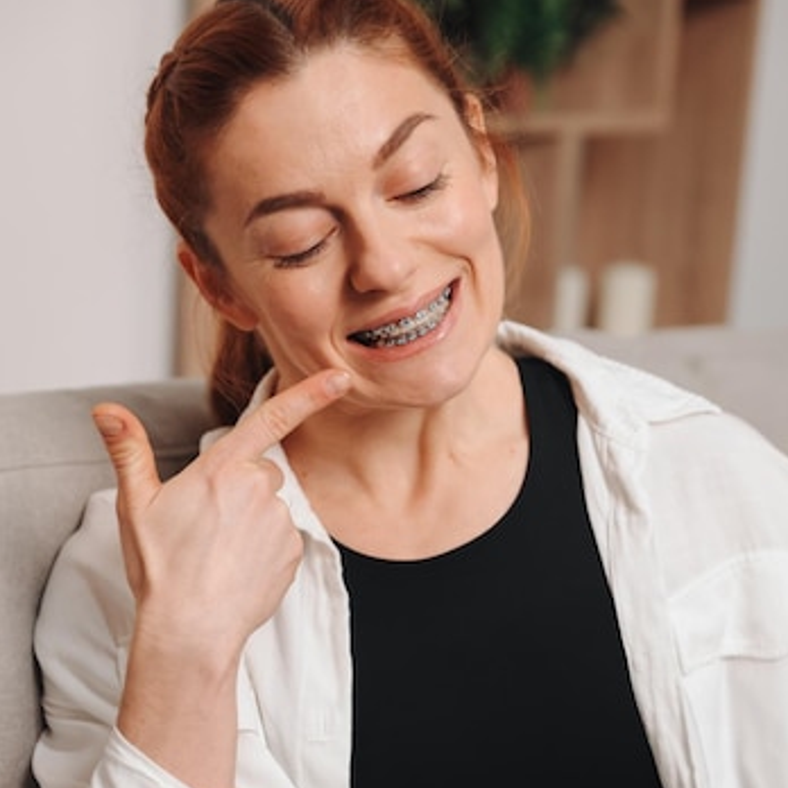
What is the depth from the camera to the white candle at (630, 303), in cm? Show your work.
Edges: (626, 261), (626, 337)
Actual size across the view ~ 15.3 cm
Apparent size = 337 - 261 = 76 px
Focal length ~ 1980 px
Depth = focal length * actual size / apparent size = 1980 * 15.3 / 76 = 398.6 cm
